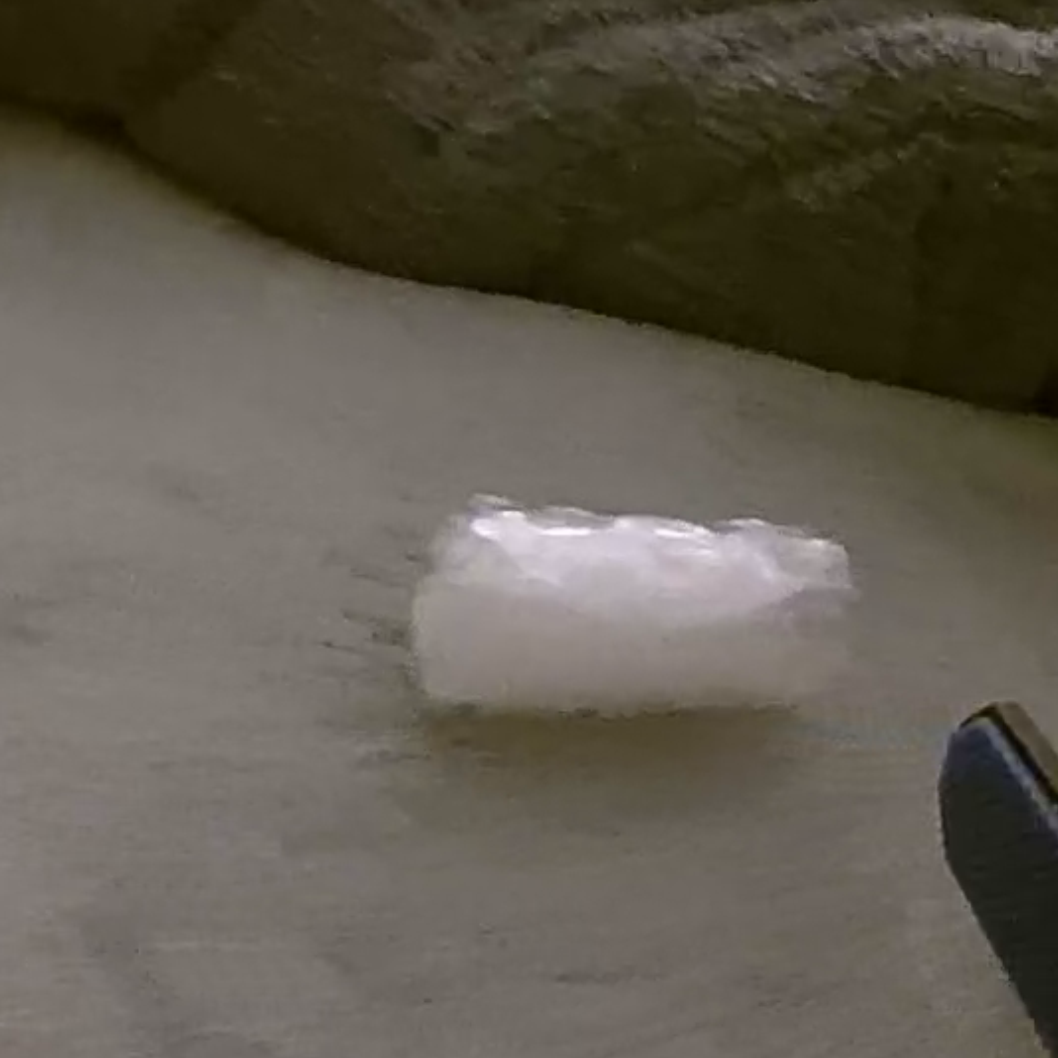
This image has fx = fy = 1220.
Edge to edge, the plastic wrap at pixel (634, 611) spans 0.031 m.
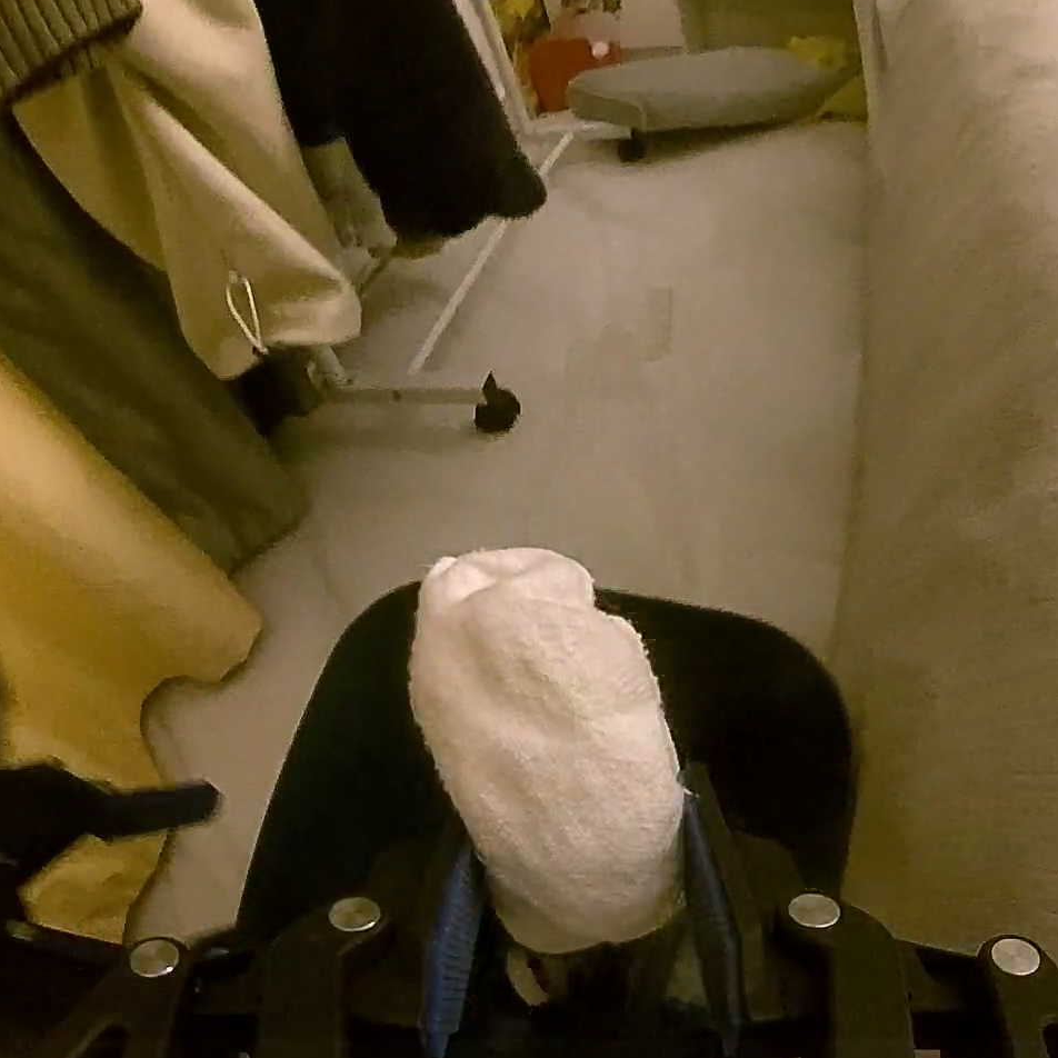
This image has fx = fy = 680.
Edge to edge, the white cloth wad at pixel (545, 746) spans 0.036 m.
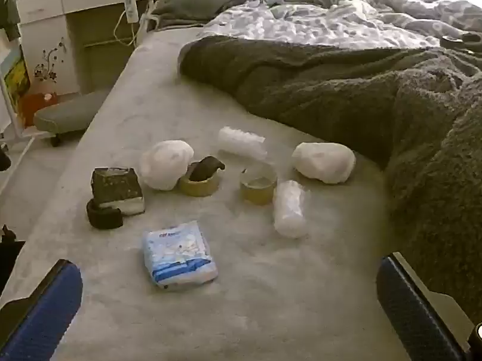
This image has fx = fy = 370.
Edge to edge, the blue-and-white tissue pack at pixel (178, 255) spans 0.057 m.
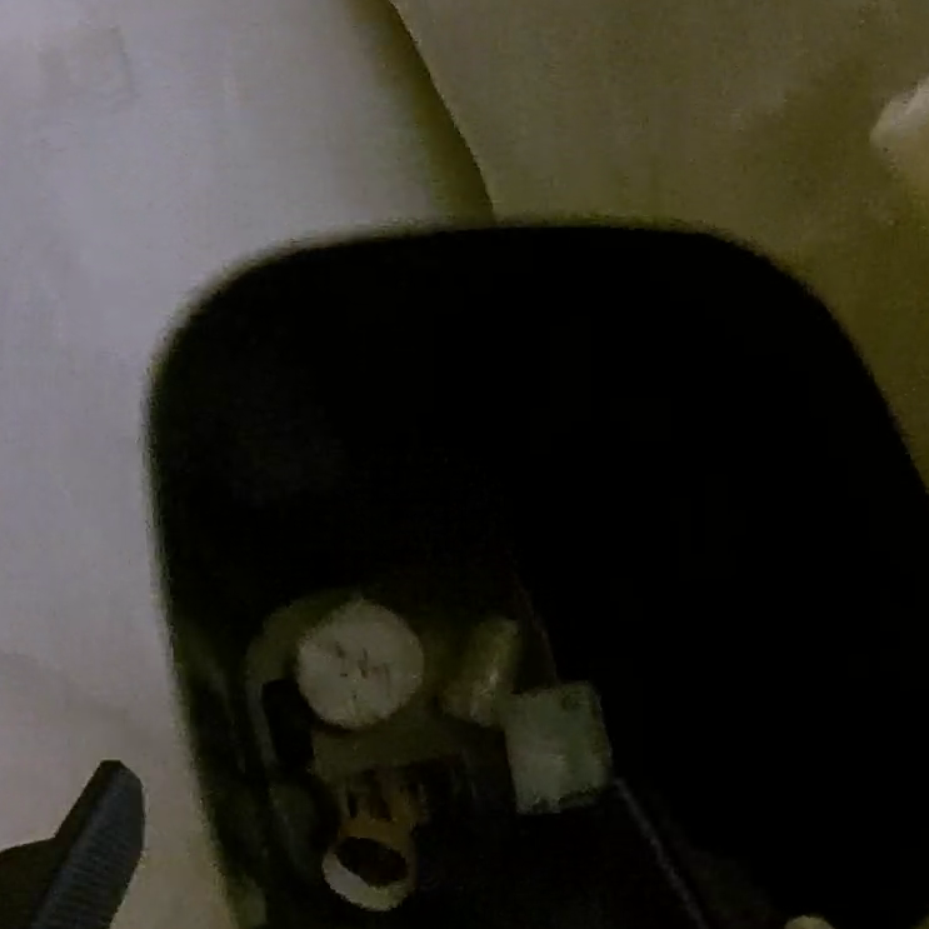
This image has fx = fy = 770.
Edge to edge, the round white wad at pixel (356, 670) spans 0.067 m.
